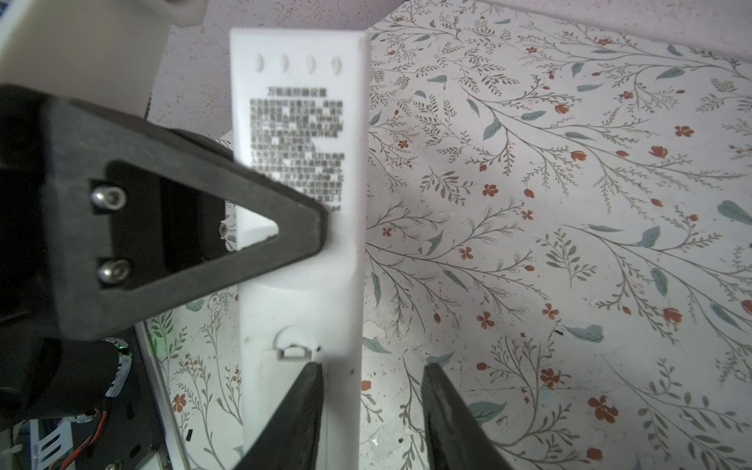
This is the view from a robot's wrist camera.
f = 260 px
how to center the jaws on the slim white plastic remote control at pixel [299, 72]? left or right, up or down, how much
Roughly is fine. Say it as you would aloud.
left: two centimetres / up: nine centimetres
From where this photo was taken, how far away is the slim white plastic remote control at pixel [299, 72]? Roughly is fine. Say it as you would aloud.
nine centimetres
